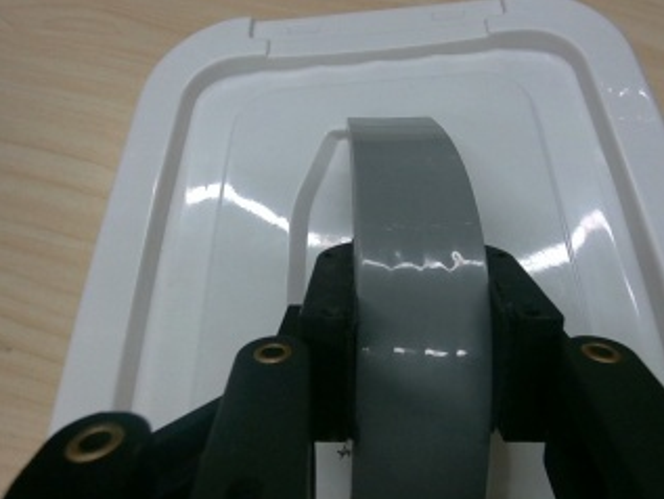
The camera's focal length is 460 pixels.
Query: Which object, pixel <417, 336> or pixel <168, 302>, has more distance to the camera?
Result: pixel <168, 302>
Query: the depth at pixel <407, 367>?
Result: 7.2 centimeters
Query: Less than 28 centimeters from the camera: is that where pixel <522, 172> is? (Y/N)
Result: Y
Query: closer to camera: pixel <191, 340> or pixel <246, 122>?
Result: pixel <191, 340>
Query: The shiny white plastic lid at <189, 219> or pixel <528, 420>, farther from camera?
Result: the shiny white plastic lid at <189, 219>
